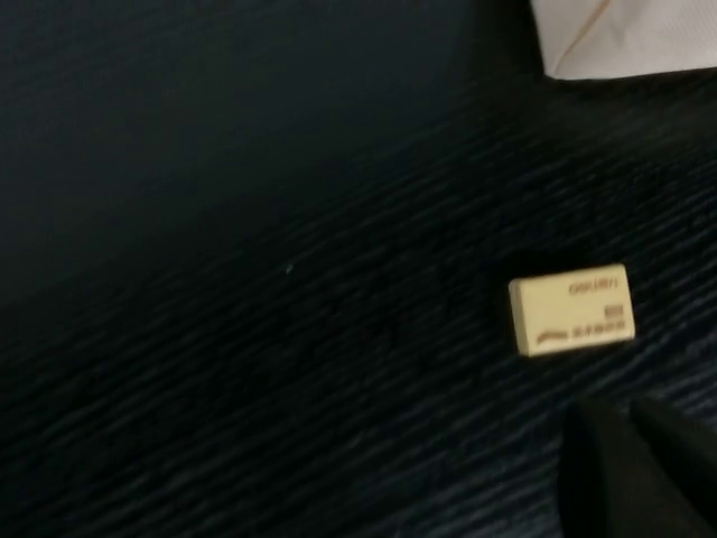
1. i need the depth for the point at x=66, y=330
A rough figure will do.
203 millimeters
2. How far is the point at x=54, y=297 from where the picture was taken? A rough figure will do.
203 millimeters
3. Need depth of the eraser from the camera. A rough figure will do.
203 millimeters
